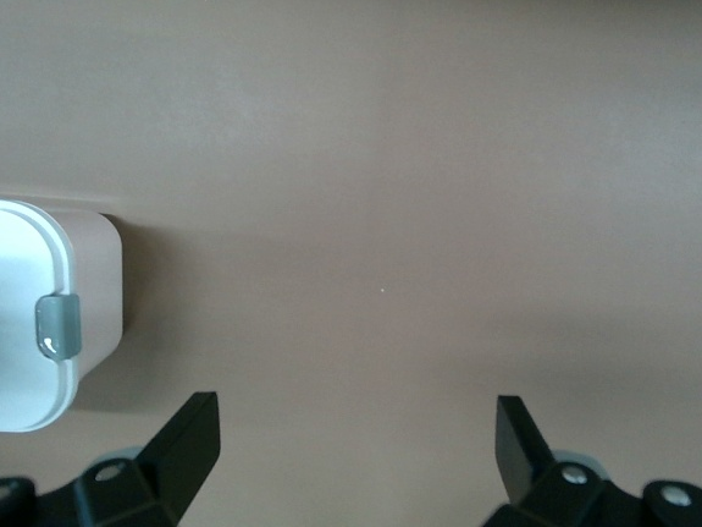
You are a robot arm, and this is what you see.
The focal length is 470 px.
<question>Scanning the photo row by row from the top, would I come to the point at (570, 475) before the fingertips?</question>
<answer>No.</answer>
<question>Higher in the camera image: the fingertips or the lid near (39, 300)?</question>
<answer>The lid near (39, 300).</answer>
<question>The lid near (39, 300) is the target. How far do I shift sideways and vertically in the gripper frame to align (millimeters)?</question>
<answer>329 mm to the left, 36 mm down.</answer>
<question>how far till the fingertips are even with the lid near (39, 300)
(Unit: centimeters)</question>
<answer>29.0 cm.</answer>
